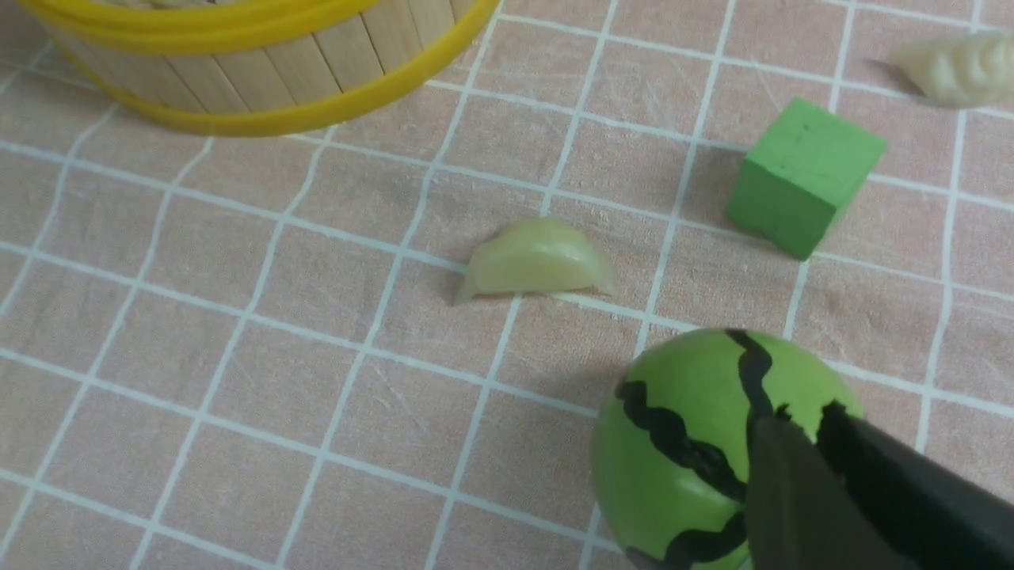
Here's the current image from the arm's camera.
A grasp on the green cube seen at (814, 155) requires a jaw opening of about 0.036 m.
